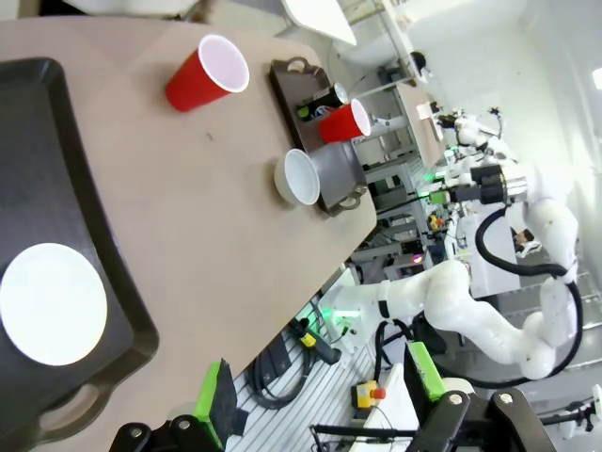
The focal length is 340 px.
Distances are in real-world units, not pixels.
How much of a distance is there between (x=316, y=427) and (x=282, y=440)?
0.482ft

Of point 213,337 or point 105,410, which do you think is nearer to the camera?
point 105,410

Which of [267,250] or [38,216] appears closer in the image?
[38,216]

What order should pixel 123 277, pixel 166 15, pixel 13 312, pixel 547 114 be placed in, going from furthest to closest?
1. pixel 547 114
2. pixel 166 15
3. pixel 123 277
4. pixel 13 312

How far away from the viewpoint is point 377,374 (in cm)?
126.9

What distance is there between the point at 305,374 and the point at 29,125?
89.4 cm

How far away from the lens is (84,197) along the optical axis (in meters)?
0.351

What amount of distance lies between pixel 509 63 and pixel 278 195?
151.46 inches

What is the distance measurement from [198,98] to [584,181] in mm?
4181

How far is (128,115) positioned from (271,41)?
1.759 ft

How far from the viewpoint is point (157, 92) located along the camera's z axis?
48.9cm

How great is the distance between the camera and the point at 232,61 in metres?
0.490

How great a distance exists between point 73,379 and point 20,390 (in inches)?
2.76

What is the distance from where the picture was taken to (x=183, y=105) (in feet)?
1.632

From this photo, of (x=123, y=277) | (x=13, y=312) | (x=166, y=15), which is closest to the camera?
(x=13, y=312)

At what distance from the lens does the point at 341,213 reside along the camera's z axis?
92.5cm

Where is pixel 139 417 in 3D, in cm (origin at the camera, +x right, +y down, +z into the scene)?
(-19.8, 23.7, 36.5)

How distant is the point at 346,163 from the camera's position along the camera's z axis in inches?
37.68

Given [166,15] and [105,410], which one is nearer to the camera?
[105,410]

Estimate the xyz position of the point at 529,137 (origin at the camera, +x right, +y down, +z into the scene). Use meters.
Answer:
(2.698, -1.093, 3.150)

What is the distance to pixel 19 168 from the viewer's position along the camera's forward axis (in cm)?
28.6

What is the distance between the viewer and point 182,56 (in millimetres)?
563

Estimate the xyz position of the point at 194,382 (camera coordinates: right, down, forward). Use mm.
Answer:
(-147, 220, 457)
